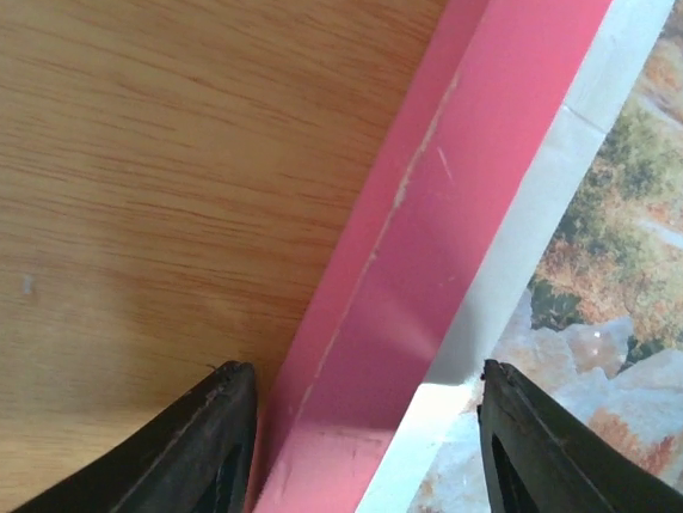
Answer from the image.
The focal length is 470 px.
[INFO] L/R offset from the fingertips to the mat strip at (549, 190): right: 4 cm
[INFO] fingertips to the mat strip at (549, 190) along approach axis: 2 cm
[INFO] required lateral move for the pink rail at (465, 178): right
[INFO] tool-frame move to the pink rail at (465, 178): right: 2 cm, up: 4 cm, forward: 1 cm
